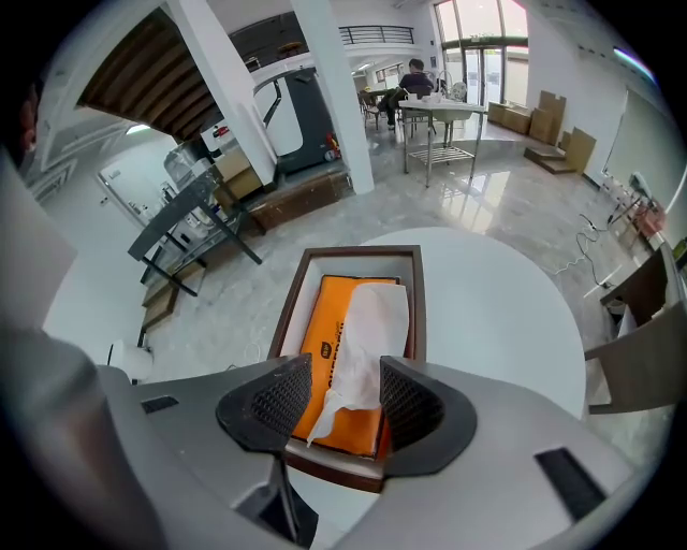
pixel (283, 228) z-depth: 157.9 centimeters.
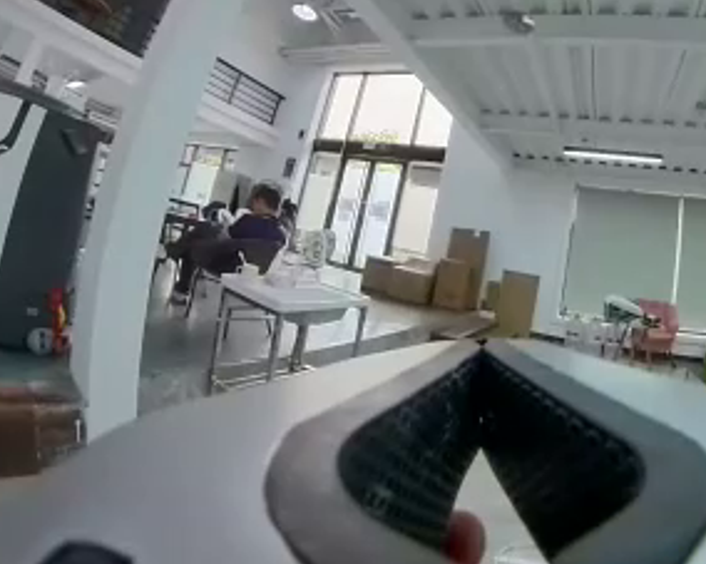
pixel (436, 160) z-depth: 519.0 centimeters.
